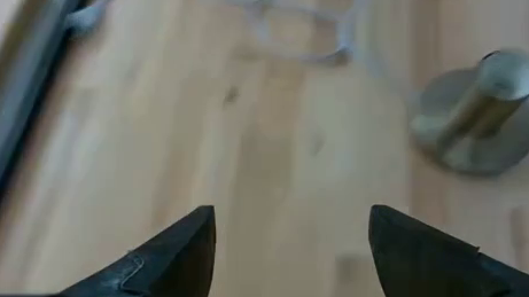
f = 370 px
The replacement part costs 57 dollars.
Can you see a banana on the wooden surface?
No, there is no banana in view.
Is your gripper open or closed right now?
My gripper is open, with a clear gap between its two dark fingers.
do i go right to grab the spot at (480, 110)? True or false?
True.
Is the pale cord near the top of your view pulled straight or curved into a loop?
The pale cord is curved into a loop.
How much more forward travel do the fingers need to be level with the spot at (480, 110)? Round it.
18cm.
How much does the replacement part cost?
The replacement part costs 57 dollars.
